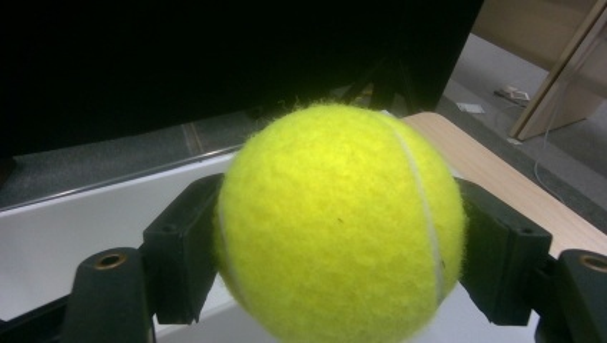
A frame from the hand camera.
Measured point to point, point [228, 27] and the yellow tennis ball seen at [340, 222] are 108 centimeters apart.
When the yellow tennis ball seen at [340, 222] and point [228, 27] are compared by distance to the camera, the closer is the yellow tennis ball seen at [340, 222].
Point [308, 36] has a depth from the camera of 115 centimeters.
Between point [564, 195] and point [561, 213], the object deeper in the scene is point [564, 195].
Point [226, 86] is at a depth of 116 centimeters.
Point [298, 180] is at a depth of 7 centimeters.
Looking through the camera, point [258, 280] is about 7 centimeters away.
